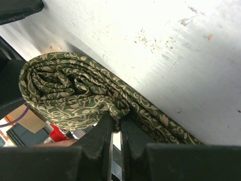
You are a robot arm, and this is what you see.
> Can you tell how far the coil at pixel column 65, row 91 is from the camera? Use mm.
I'd estimate 136 mm.
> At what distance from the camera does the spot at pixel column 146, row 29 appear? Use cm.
Looks like 7.4 cm.
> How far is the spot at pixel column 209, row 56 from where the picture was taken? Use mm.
The spot at pixel column 209, row 56 sits about 61 mm away.
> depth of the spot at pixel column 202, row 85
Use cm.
7.2 cm, roughly.
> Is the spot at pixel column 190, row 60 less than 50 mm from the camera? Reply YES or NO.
NO
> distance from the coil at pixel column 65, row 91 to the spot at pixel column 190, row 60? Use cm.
Approximately 9.6 cm.
